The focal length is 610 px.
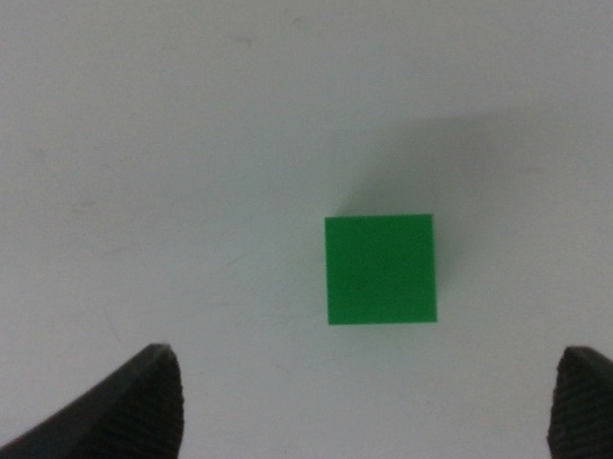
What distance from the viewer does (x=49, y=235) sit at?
1.112ft

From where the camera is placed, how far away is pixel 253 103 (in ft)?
1.09

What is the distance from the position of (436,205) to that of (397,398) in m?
0.10

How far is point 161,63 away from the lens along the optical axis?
0.34 meters

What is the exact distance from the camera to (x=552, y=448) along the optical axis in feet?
0.38

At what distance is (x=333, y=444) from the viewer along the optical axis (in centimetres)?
31.9

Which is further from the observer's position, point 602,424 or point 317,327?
point 317,327

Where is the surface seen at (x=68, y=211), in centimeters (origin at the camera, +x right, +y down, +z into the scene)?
(-12.8, -1.0, 33.9)

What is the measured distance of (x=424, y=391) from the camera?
0.32 m

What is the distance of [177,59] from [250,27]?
0.142 feet

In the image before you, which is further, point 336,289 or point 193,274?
point 193,274

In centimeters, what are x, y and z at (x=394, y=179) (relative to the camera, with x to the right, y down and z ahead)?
(4.7, -2.6, 32.4)

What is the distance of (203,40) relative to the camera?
1.105 ft

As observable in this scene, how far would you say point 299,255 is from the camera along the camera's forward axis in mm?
327

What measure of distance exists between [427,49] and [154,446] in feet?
0.89

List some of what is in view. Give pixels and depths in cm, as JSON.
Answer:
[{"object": "green cube", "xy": [378, 269], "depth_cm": 26.5}]

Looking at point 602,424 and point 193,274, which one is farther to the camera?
point 193,274

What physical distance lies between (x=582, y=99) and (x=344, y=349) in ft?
0.59
